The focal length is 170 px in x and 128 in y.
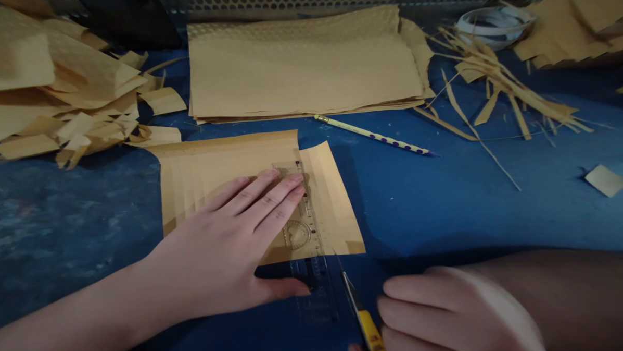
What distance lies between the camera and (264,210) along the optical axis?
152 millimetres

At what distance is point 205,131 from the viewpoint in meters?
0.190

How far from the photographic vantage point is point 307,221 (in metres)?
0.171

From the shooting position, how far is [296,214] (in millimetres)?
172

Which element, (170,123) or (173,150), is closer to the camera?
(173,150)

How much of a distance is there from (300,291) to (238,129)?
22.9 cm

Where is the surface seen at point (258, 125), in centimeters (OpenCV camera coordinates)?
(-6.5, -8.1, 19.9)

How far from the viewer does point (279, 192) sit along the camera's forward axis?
6.41 inches

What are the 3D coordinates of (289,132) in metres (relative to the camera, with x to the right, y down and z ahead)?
(-0.023, -0.058, 0.173)

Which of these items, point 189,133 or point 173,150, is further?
point 189,133

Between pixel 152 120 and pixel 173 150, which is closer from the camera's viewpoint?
pixel 173 150

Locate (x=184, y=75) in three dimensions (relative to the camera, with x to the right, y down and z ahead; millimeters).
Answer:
(-166, -173, 206)

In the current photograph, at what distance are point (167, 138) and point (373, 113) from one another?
0.830 ft

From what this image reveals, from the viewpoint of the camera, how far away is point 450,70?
261 mm

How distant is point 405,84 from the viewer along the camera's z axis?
0.703ft

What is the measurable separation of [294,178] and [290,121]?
99 millimetres

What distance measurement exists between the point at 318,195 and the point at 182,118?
0.203 meters

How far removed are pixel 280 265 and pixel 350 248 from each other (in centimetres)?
7.2

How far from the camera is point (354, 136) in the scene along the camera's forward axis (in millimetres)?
210

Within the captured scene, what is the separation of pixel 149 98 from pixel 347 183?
0.271 m

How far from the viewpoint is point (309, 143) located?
200mm
